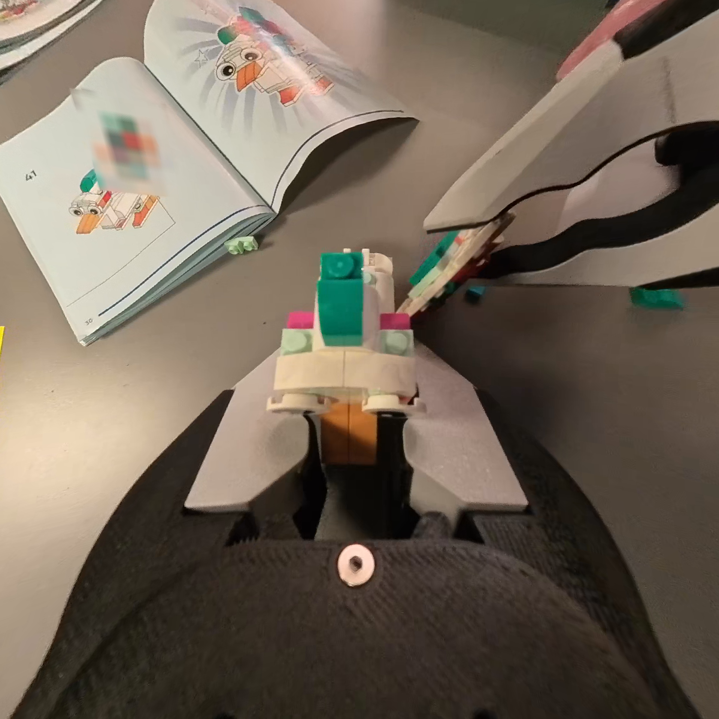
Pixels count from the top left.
range to point (686, 315) (centimeters) ... 15.1
point (691, 20) vs point (426, 356) nearer ... point (691, 20)
point (294, 433) distance from point (275, 465) (centimeters) ... 1.0
depth of point (294, 433) (centimeters) ... 7.9
est. distance point (237, 372) to point (686, 315) (centimeters) ... 22.8
farther one between point (248, 418) and point (237, 372) ... point (237, 372)
camera depth of point (275, 465) (centimeters) ... 7.1
est. distance point (248, 418) to point (426, 356) (centimeters) ... 6.4
